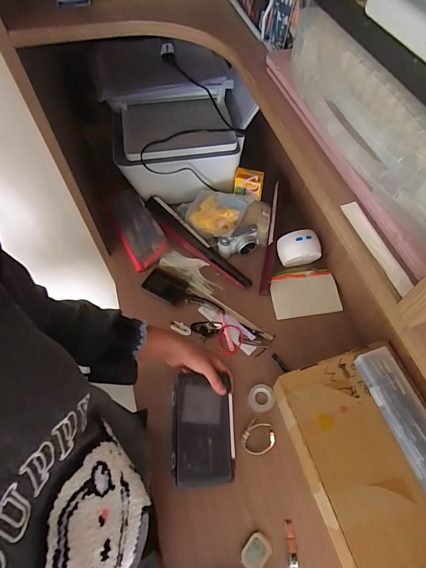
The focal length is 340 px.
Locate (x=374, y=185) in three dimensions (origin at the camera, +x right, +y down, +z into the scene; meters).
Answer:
(0.123, -0.075, 0.247)

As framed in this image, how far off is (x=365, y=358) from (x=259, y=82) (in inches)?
18.53

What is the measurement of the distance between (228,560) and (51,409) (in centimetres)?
46.3

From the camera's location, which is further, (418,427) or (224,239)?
(224,239)

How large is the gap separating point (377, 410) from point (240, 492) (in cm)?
26.5

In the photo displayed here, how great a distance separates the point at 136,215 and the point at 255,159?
1.100 ft

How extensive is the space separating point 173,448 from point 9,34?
60.9cm

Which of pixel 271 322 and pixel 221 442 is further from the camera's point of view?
pixel 271 322

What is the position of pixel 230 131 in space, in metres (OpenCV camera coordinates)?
(0.043, -0.360, 0.787)

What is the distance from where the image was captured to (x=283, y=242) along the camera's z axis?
0.74m

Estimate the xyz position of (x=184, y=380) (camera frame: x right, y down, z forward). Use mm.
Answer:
(-46, 167, 601)

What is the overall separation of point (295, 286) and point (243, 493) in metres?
0.42

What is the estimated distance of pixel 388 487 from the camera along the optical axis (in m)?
0.50

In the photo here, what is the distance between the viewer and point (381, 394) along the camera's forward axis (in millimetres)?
548

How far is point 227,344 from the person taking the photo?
0.70m

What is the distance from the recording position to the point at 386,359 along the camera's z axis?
57.5cm

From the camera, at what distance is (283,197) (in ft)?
2.87

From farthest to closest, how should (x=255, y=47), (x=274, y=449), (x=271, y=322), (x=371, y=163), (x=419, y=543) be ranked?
(x=271, y=322) > (x=274, y=449) > (x=419, y=543) > (x=255, y=47) > (x=371, y=163)

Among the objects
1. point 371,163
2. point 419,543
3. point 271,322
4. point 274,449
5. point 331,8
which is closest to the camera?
point 371,163

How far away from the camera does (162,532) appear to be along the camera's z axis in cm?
55.9

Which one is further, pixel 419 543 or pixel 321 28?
pixel 419 543

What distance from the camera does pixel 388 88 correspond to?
241 millimetres

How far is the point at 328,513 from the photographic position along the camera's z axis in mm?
521
